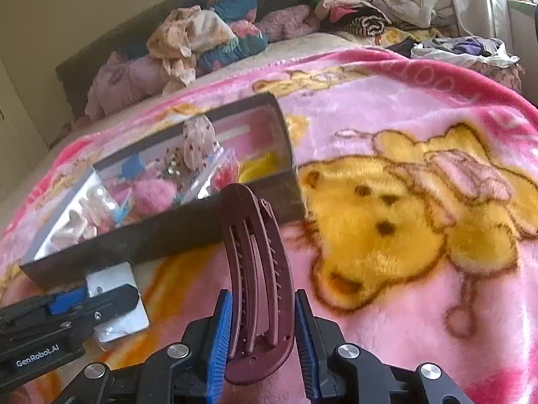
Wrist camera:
Q: Which way should the camera pan to bring the dark shallow box near x=178, y=229 to the middle of the frame: left or right? Return JSON.
A: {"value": "left"}
Q: Which way should the dark shallow box near x=178, y=229 slide to reach the nearer side edge of the photo, right or left? Return JSON.
A: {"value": "left"}
